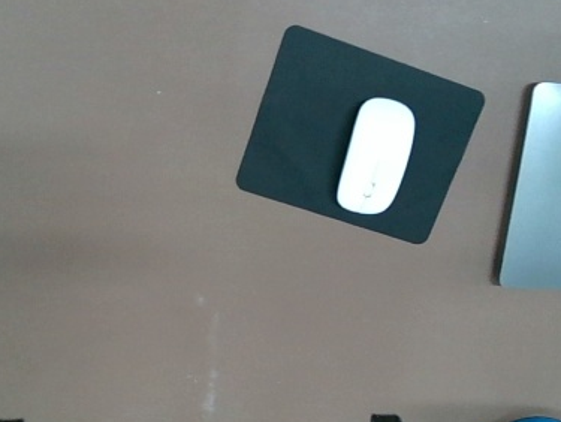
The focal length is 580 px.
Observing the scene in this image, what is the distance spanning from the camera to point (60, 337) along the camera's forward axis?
0.58 metres

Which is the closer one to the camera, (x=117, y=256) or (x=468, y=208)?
(x=117, y=256)

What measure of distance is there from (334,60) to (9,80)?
30.0 centimetres

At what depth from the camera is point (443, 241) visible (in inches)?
24.05

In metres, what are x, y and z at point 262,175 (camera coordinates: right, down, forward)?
(-0.018, -0.034, 0.567)

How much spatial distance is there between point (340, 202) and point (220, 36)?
19.5 centimetres

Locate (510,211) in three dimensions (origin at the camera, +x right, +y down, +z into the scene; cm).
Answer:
(23.5, 0.1, 61.0)

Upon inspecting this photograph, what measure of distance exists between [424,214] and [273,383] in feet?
0.79

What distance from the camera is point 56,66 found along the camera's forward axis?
514 mm

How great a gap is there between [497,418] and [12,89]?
62.4 cm

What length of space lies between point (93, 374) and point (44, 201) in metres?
0.19

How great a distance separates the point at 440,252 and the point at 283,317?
176 millimetres

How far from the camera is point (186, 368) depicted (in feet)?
2.00

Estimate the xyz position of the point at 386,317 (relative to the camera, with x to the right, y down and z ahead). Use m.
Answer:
(0.112, 0.113, 0.625)

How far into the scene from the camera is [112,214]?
0.56 m

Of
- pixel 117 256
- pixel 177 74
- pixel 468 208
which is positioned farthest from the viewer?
pixel 468 208

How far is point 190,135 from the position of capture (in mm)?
547

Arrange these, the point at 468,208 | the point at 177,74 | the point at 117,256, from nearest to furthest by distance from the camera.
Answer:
the point at 177,74, the point at 117,256, the point at 468,208

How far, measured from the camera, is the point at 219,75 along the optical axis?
21.11 inches

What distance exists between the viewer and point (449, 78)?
566mm

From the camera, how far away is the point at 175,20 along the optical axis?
1.699 ft

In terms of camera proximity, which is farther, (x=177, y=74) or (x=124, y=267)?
(x=124, y=267)
